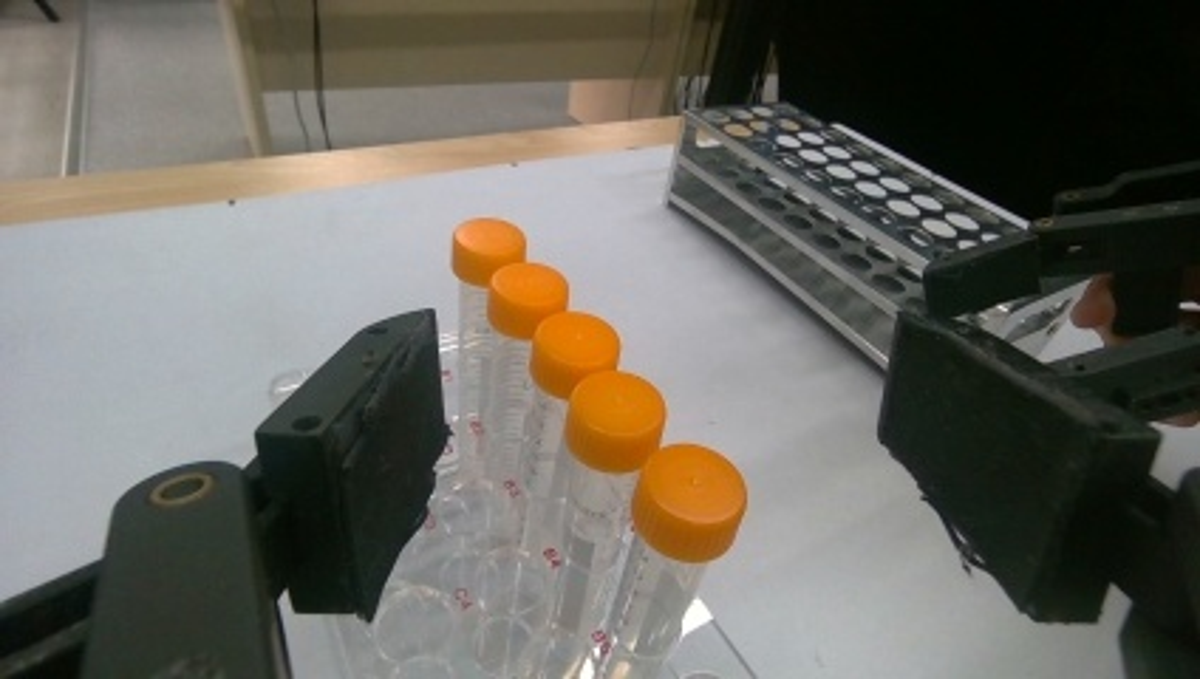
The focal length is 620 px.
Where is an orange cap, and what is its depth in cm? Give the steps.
Pixel: (689, 496)
Endpoints: (668, 556), (708, 450)
Span in pixels = sqrt((708 - 668)^2 + (556 - 450)^2) = 113 px
Actual span ≈ 2.2 cm
Distance from the camera = focal length * actual span / span in pixels = 620 * 2.2 / 113 = 12.1 cm
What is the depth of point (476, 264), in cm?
16.7
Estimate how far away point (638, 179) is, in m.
0.49
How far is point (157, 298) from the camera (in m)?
0.31
